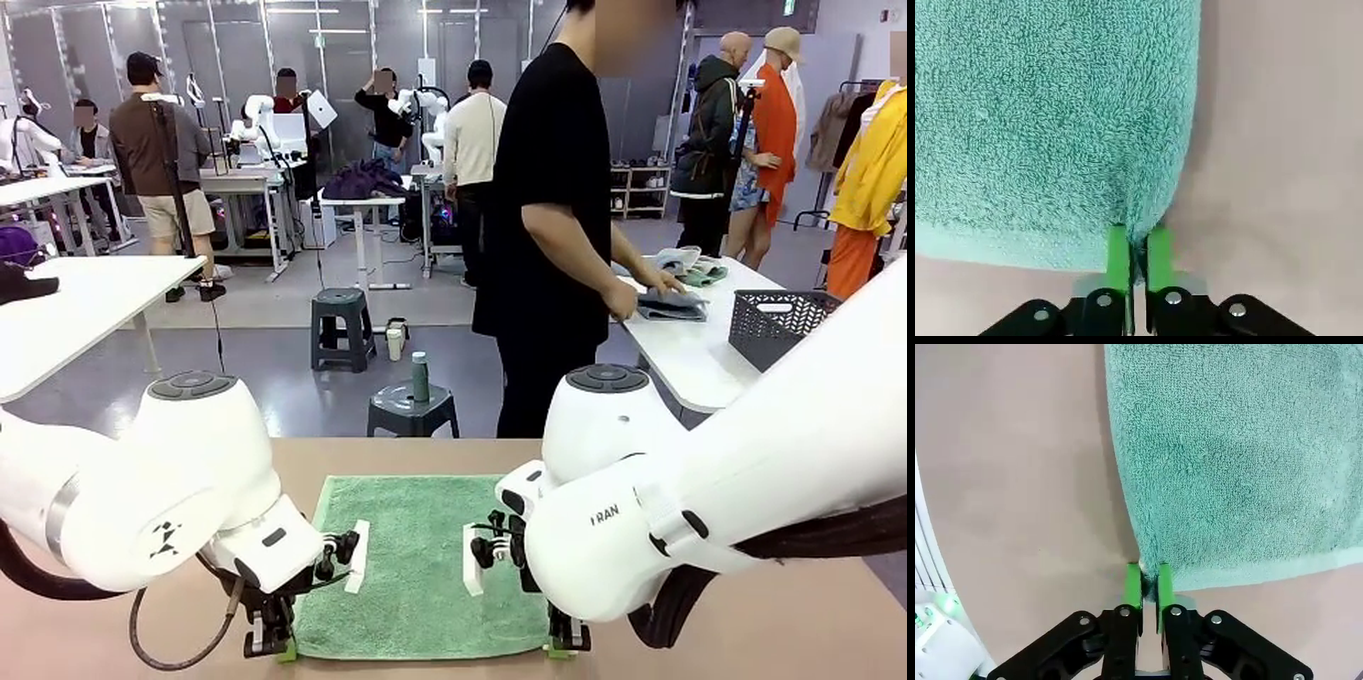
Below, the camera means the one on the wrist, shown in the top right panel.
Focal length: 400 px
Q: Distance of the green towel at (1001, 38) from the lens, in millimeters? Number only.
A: 129
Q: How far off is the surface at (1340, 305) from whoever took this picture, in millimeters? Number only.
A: 168
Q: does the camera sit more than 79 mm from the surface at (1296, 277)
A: yes
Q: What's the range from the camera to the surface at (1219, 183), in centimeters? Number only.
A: 14.8
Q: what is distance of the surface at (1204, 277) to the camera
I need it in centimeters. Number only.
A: 16.3
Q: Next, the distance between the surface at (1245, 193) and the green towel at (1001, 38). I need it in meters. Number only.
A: 0.106
